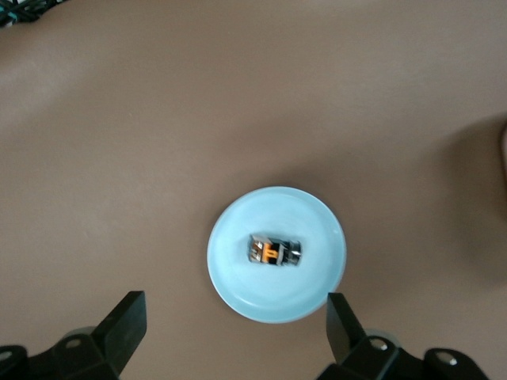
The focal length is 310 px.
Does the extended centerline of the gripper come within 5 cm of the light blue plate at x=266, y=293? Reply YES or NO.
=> NO.
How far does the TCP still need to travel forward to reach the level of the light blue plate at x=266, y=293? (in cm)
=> Something like 25.5 cm.
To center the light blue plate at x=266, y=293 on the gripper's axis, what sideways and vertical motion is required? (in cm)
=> It's 2.5 cm to the right and 10.0 cm down.
